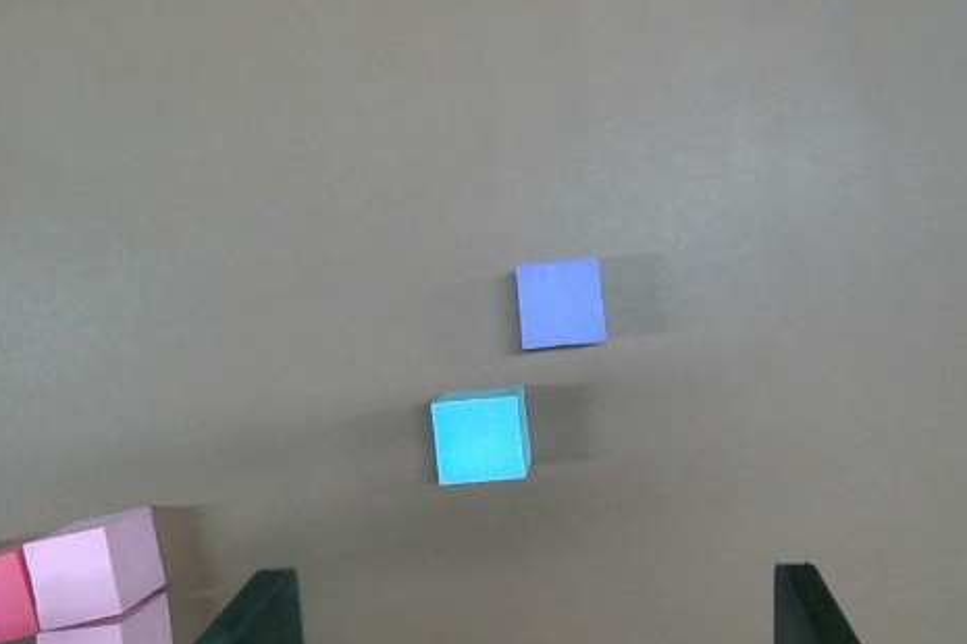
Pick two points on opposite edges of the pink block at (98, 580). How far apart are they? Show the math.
Real span ~ 6.7 cm
Edge pixels: (85, 522), (106, 615)
Span in pixels = sqrt((106 - 85)**2 + (615 - 522)**2) = 95 px
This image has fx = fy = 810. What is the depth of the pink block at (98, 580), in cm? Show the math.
Depth = focal length * real span / span in pixels = 810 * 6.7 / 95 = 57.1 cm
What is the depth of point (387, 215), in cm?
62.1
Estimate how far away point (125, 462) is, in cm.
62.2
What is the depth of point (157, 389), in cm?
62.2
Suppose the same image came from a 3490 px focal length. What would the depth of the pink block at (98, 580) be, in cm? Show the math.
Depth = focal length * real span / span in pixels = 3490 * 6.7 / 95 = 246.1 cm
